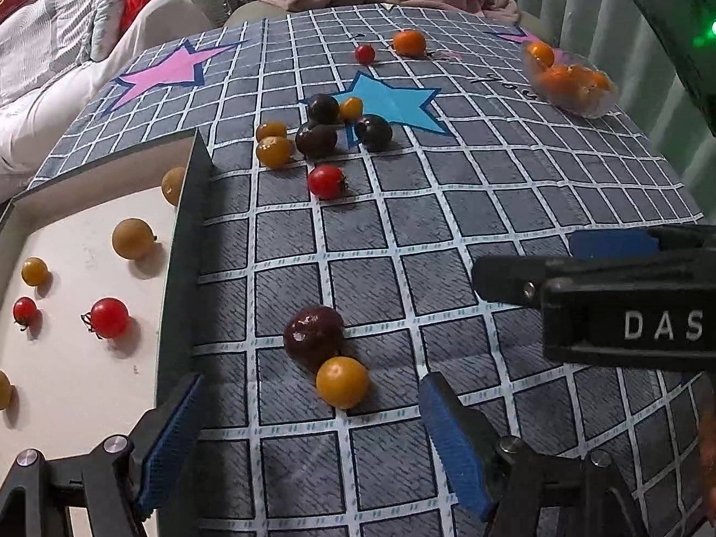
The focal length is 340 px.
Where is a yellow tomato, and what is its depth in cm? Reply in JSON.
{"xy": [341, 382], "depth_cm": 12.8}
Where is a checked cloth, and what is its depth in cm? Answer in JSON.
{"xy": [420, 252], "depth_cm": 17.5}
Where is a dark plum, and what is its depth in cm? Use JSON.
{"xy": [314, 337], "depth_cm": 13.7}
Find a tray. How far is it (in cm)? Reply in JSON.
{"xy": [88, 220], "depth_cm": 21.7}
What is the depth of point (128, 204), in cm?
21.8
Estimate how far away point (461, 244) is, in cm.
17.4
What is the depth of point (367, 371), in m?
0.15
